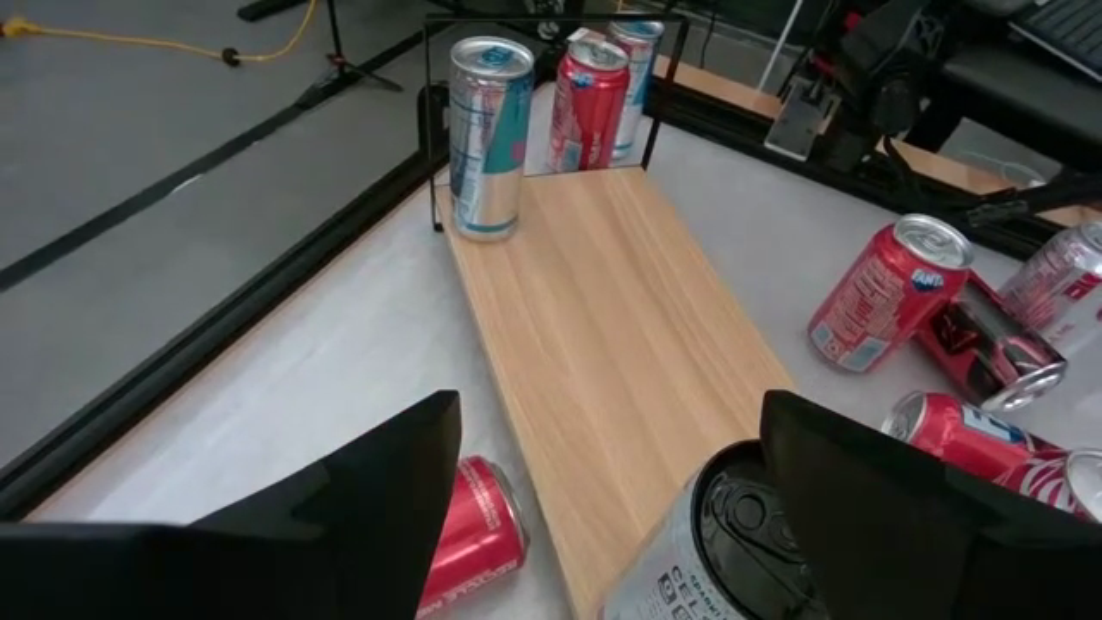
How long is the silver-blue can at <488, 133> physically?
14 centimeters
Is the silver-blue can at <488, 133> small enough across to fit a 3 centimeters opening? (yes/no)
No
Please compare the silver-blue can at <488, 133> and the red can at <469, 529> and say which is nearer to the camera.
The red can
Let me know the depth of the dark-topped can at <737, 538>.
15 centimeters
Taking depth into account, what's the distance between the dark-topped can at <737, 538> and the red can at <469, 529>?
16 centimeters
